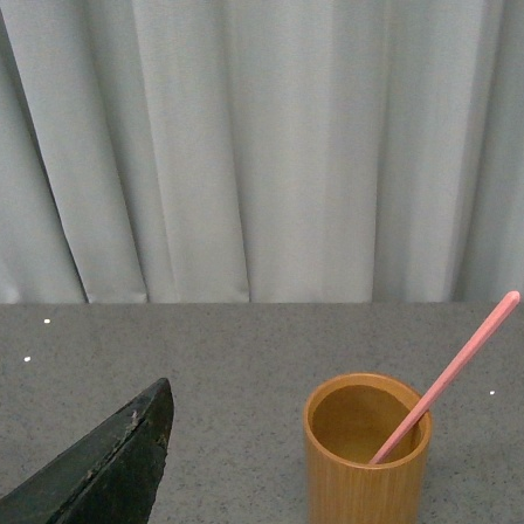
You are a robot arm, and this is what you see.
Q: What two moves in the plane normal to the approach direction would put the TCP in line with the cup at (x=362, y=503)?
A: Right 0.8 inches, down 7.4 inches
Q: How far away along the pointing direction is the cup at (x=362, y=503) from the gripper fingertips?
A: 4.1 inches
